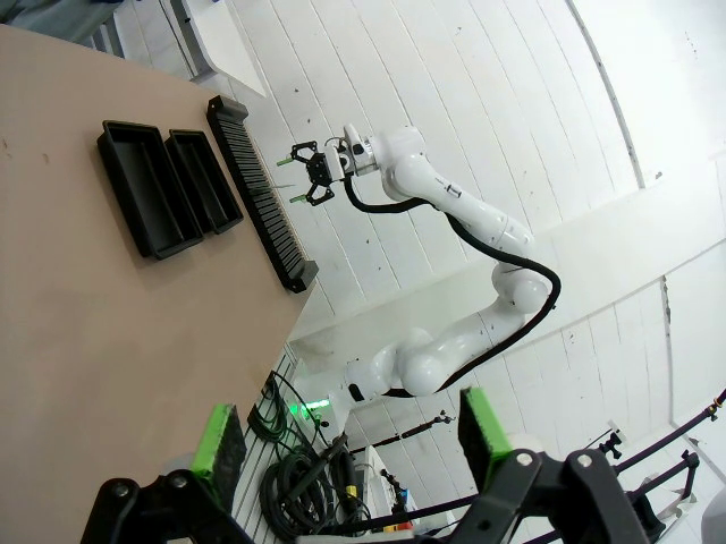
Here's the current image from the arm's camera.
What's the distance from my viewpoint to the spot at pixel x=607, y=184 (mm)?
1921 millimetres
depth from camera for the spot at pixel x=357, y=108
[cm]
195.5 centimetres
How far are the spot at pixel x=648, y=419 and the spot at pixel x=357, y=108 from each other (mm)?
2787 millimetres
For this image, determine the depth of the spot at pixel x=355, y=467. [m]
1.184 metres
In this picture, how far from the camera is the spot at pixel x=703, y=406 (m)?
2.198 metres
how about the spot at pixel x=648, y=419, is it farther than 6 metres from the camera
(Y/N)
N
